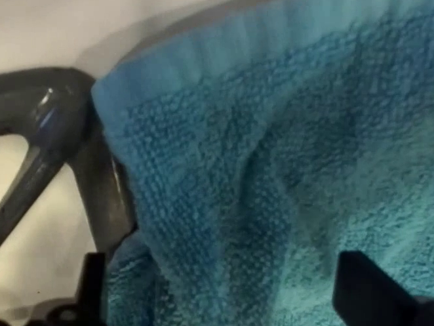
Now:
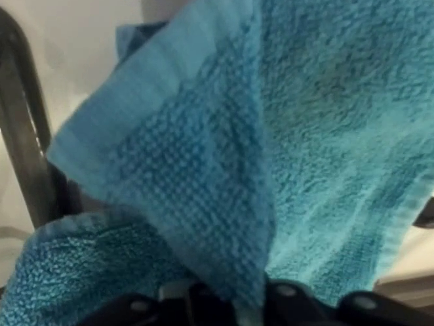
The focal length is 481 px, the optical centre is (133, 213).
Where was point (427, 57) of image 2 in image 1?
out of view
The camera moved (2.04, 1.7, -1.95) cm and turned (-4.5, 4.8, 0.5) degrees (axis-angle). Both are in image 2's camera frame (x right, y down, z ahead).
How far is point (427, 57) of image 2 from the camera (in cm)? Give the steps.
Same point in image 1: out of view, so can't triangulate
Depth by eye: about 14.1 cm
